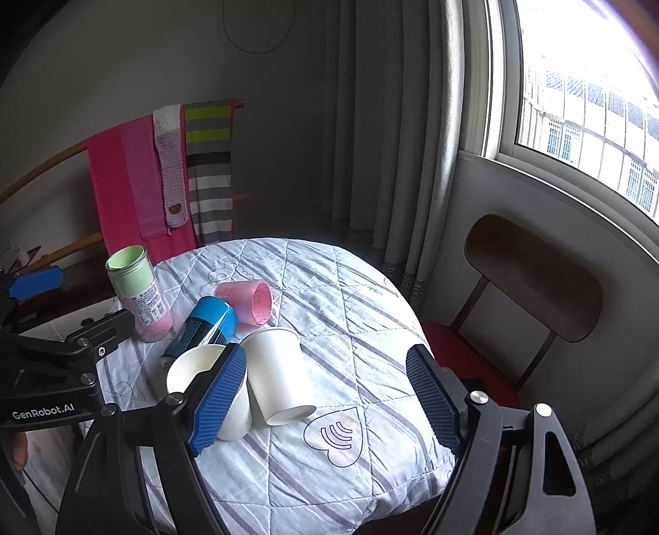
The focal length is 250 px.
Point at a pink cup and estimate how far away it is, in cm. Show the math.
Position in the image: (246, 300)
Edges: (242, 281), (245, 326)
Span in pixels = √((245 − 242)² + (326 − 281)²) = 45 px
Real span ≈ 6.0 cm
Depth = focal length × real span / span in pixels = 250 × 6.0 / 45 = 33.3 cm
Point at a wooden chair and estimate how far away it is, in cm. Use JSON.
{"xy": [531, 288], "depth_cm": 47.6}
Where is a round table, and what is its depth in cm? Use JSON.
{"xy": [350, 337], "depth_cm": 32.9}
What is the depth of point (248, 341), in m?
0.239
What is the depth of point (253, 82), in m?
1.015
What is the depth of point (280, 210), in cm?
149.4
